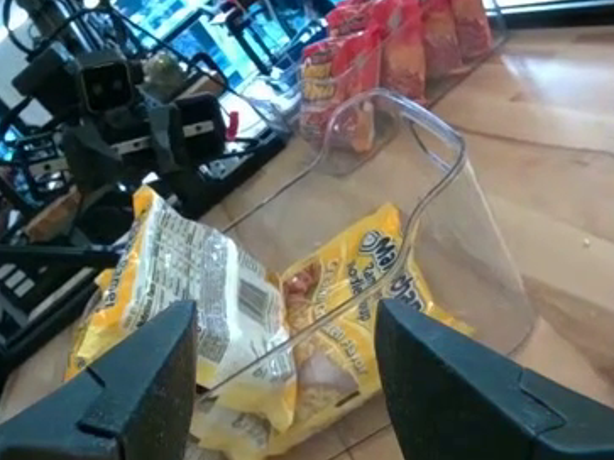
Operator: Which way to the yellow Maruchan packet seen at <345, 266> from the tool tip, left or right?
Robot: right
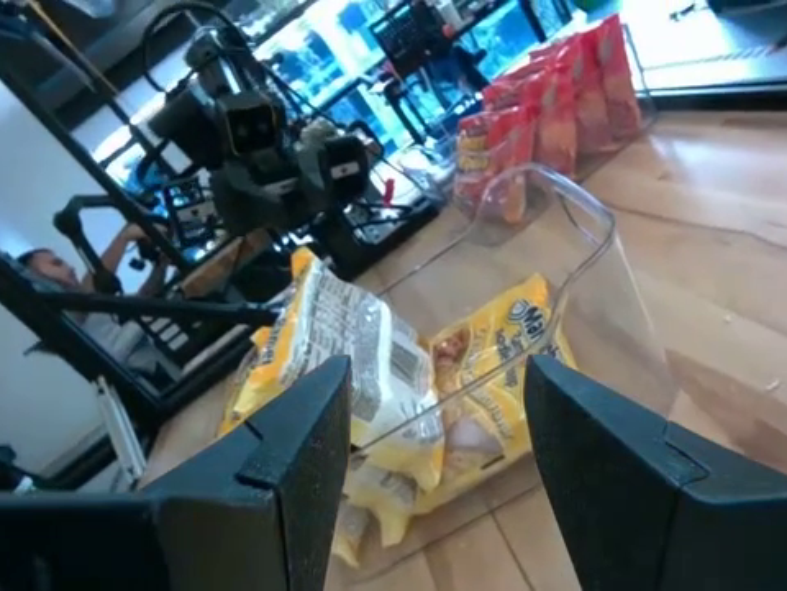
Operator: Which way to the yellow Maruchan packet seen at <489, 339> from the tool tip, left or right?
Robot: right
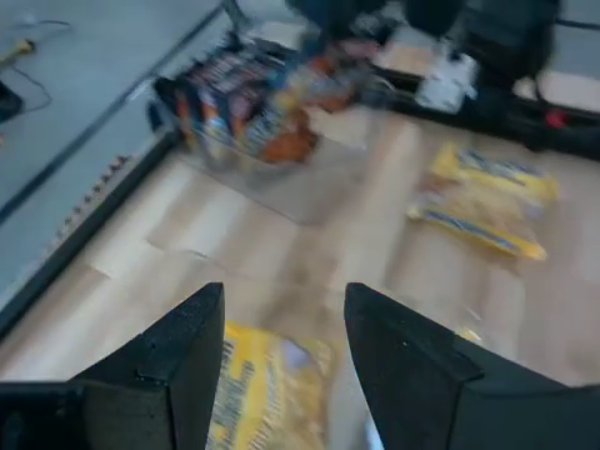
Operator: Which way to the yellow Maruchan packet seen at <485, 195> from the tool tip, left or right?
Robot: right
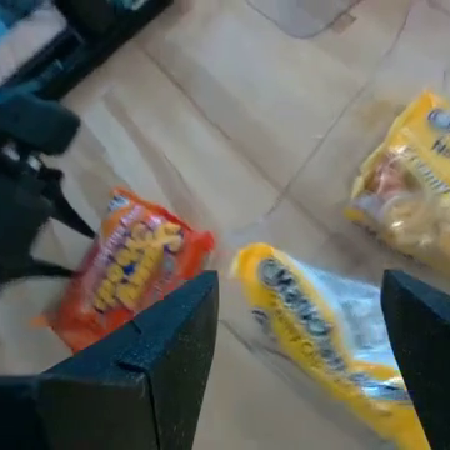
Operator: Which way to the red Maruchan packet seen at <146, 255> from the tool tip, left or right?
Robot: left
